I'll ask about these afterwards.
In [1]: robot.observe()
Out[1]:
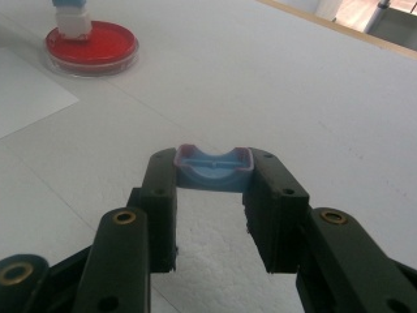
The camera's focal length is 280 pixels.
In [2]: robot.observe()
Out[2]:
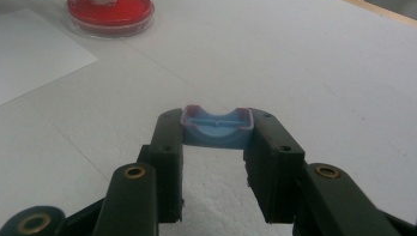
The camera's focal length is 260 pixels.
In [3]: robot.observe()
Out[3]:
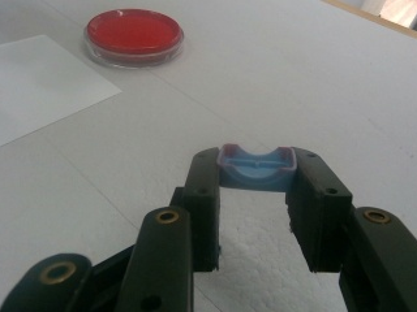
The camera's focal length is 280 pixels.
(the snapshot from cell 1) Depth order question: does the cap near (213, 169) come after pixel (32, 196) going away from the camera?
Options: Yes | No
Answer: No
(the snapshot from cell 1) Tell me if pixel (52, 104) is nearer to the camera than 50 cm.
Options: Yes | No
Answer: Yes
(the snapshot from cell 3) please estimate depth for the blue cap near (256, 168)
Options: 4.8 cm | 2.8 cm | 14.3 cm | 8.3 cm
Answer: 8.3 cm
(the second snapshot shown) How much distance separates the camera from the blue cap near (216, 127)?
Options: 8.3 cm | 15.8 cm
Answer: 8.3 cm
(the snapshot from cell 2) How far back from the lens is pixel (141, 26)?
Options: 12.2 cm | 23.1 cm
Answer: 23.1 cm
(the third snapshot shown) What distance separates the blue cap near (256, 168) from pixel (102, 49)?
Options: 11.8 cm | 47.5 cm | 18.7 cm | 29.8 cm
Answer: 18.7 cm
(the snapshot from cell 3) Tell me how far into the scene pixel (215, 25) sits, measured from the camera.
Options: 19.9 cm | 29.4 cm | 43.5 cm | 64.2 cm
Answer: 29.4 cm
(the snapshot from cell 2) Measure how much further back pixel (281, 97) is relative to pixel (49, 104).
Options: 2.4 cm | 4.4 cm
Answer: 4.4 cm
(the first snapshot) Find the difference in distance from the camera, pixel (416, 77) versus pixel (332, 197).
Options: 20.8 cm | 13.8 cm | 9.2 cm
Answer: 13.8 cm
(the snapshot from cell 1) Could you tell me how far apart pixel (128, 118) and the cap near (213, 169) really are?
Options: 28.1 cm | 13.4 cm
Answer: 13.4 cm
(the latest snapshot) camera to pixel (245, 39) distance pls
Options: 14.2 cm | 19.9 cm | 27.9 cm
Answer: 27.9 cm
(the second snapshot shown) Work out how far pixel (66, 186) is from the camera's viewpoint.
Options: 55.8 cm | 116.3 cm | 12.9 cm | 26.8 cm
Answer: 12.9 cm
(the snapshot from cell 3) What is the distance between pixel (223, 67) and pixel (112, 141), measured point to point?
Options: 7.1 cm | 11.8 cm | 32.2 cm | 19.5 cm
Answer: 11.8 cm
